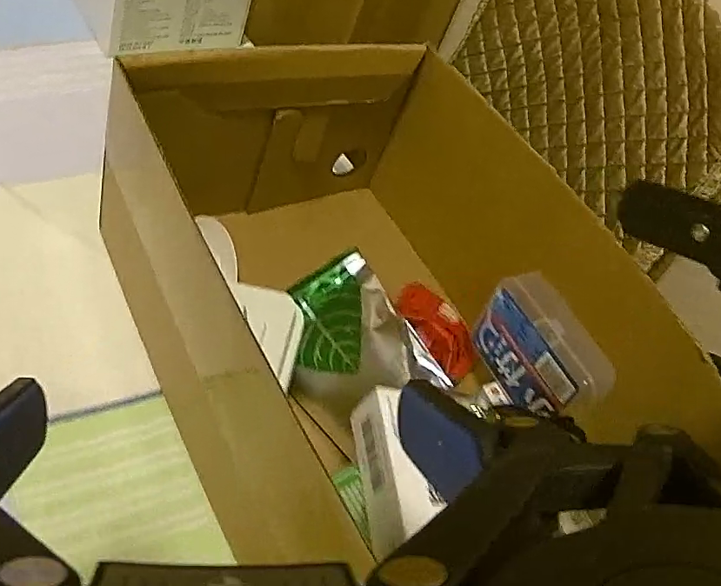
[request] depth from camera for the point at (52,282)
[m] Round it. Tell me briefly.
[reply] 0.35 m.
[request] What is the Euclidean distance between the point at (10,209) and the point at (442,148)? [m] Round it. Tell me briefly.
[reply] ~0.28 m
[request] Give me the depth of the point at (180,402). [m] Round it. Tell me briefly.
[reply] Somewhere near 0.30 m.
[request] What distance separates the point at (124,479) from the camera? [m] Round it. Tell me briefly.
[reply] Approximately 0.29 m.
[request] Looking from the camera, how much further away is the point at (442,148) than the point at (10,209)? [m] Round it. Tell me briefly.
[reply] 0.06 m, approximately.
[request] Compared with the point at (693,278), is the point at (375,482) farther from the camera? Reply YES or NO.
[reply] NO.
